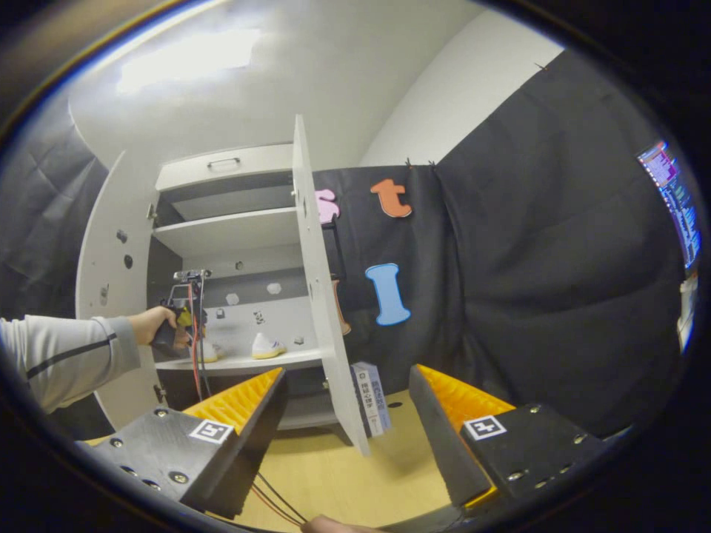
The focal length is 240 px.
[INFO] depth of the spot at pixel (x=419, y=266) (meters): 1.123
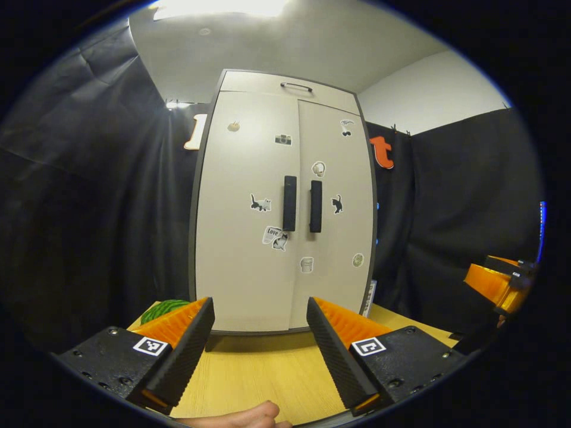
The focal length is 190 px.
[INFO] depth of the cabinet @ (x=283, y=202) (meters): 0.454
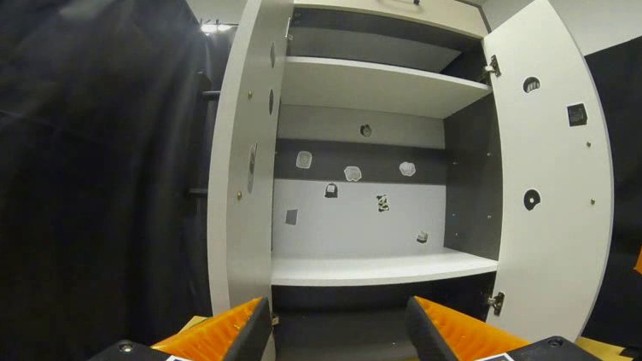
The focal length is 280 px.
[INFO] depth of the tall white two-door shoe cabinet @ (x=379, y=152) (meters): 0.676
